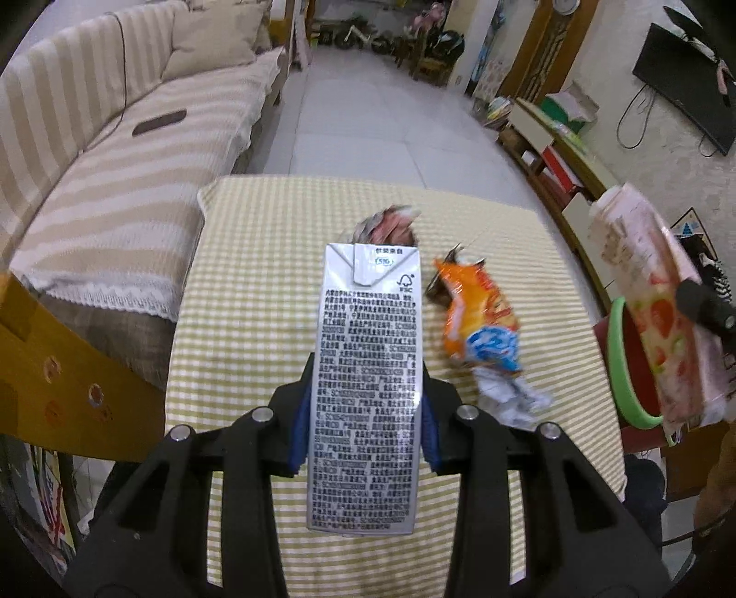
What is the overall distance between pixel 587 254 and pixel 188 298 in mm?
1524

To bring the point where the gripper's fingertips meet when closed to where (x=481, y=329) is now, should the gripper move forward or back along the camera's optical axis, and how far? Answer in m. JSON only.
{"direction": "forward", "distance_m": 0.089}

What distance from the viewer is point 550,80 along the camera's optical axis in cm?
134.5

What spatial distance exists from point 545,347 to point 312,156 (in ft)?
3.93

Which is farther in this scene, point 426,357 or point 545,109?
point 545,109

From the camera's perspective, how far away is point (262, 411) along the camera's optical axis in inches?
2.94

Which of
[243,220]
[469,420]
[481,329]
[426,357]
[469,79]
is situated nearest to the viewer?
[469,420]

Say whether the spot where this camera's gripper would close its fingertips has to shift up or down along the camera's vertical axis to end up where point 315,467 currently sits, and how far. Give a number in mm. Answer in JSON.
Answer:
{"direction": "down", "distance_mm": 23}

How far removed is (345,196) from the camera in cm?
36.3

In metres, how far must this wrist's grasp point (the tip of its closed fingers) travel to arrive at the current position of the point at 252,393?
0.14

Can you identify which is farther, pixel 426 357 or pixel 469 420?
pixel 426 357

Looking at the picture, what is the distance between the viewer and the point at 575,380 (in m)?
0.28

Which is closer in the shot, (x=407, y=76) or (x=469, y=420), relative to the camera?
(x=469, y=420)

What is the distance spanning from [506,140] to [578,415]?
1.95 m

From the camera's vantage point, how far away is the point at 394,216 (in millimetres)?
263

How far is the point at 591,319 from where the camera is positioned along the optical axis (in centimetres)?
97.4

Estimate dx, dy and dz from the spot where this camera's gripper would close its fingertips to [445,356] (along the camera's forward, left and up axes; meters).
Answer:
(0.135, -0.078, -0.032)

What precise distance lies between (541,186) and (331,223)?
1.58 metres

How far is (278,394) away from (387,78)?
9.725 ft

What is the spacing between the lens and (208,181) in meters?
0.44

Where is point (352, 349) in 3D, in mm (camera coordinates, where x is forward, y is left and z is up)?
(92, 5, -20)

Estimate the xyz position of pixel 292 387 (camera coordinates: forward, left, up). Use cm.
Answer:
(8.9, 2.5, -3.3)

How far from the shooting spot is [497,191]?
1.32m

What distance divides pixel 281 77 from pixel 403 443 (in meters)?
1.71

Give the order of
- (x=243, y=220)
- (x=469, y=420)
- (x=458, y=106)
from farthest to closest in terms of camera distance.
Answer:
1. (x=458, y=106)
2. (x=243, y=220)
3. (x=469, y=420)

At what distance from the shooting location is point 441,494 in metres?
0.19

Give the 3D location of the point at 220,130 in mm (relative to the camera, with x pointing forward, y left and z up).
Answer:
(524, 344, 372)
